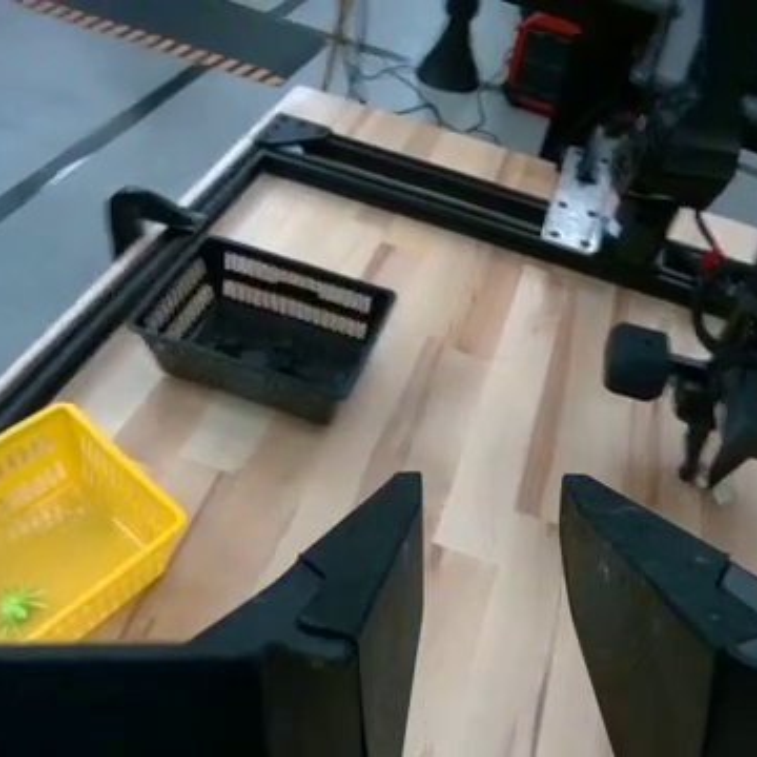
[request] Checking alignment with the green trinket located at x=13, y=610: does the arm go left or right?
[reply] left
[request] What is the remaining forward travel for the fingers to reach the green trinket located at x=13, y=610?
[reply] 7.9 inches
